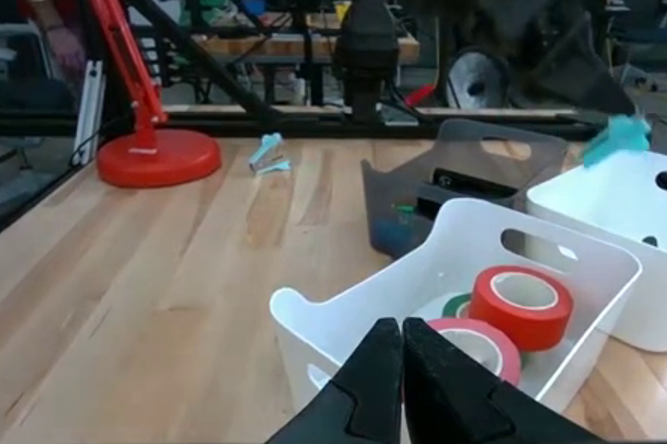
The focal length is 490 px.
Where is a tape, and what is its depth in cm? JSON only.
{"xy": [522, 302], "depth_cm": 30.9}
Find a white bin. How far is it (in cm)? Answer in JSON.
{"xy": [415, 284], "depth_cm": 34.7}
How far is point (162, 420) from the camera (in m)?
0.28
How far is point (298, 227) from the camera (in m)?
0.49
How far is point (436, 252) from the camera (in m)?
0.36
